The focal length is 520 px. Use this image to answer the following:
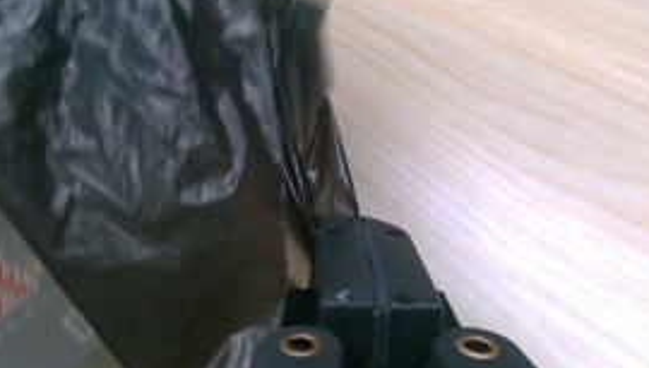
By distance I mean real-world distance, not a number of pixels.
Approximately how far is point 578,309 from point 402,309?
14.6 cm

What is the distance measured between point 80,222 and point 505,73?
0.223 m

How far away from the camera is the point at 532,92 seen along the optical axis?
0.270 m

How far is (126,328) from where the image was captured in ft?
0.318

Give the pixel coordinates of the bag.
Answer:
(306,159)

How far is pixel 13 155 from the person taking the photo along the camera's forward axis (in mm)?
138

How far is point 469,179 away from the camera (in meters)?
0.243

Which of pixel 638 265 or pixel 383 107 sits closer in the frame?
pixel 638 265

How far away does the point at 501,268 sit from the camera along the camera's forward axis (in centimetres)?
21.2

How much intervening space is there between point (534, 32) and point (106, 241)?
253 millimetres

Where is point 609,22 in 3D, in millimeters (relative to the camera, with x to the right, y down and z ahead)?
(152, -86, 291)

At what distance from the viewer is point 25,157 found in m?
0.142

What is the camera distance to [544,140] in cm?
24.8

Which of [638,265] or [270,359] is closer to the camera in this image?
[270,359]

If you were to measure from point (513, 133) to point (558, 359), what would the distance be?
0.368ft

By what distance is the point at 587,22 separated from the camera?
0.295 m

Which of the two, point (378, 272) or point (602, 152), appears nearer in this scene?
point (378, 272)

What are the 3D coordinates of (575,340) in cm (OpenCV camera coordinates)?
(9.0, 5.6, 18.7)
